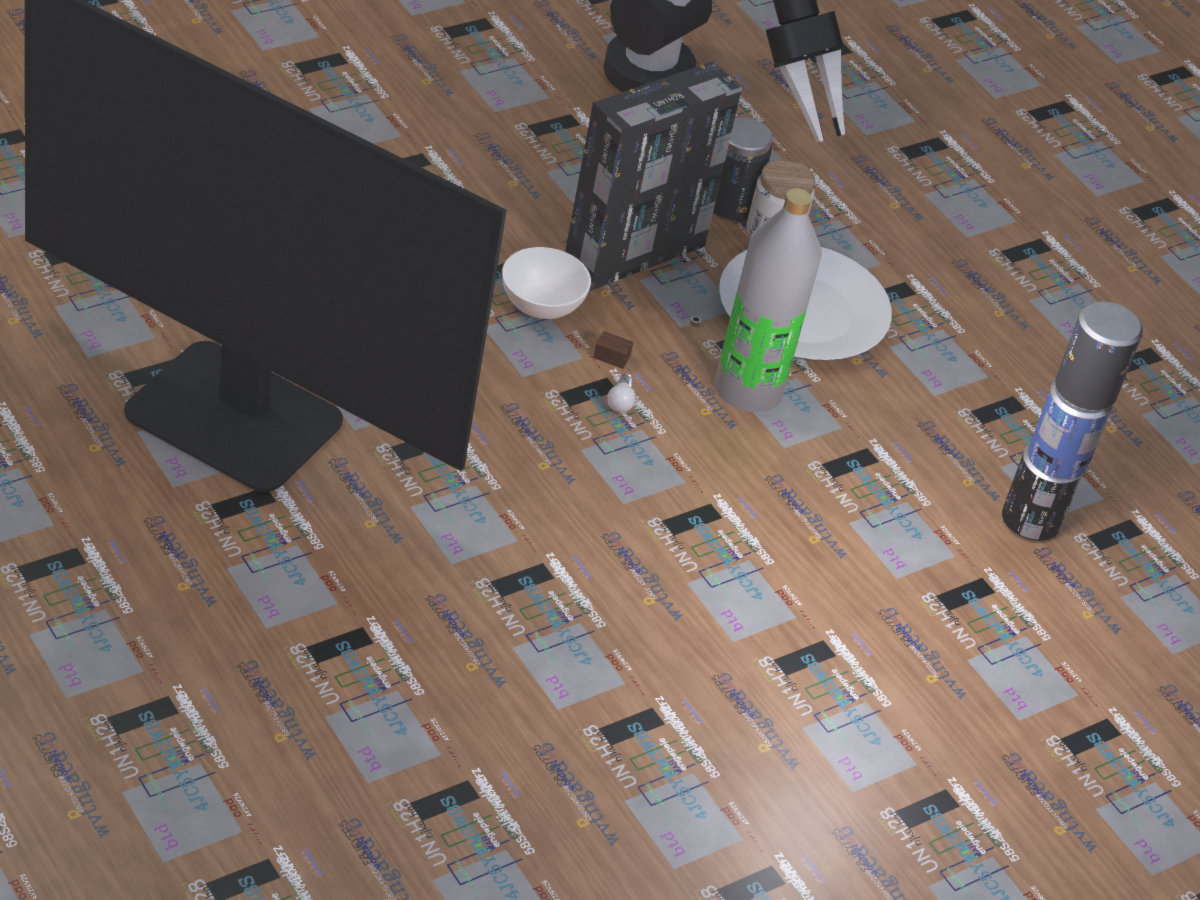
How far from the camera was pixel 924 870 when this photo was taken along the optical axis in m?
2.82

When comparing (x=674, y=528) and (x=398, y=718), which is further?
(x=674, y=528)

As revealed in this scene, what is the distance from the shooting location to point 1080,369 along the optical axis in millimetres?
3012

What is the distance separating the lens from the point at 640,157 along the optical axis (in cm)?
328.0

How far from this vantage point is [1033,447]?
3.12m

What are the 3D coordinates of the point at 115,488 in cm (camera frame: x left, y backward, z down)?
(55.6, -303.4, 4.4)

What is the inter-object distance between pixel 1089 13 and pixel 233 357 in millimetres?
1608

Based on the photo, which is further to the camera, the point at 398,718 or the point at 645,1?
the point at 645,1

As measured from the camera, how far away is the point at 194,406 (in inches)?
123.34

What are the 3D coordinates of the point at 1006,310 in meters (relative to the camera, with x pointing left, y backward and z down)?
(-0.538, -3.502, -0.185)

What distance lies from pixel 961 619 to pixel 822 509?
22.1 cm

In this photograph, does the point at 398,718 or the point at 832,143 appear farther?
the point at 832,143

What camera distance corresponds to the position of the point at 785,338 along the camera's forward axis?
3.21 metres

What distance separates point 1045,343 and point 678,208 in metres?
0.52

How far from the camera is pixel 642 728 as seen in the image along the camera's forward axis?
9.513 feet

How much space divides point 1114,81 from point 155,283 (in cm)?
157.3

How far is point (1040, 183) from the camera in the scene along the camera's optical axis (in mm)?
3711
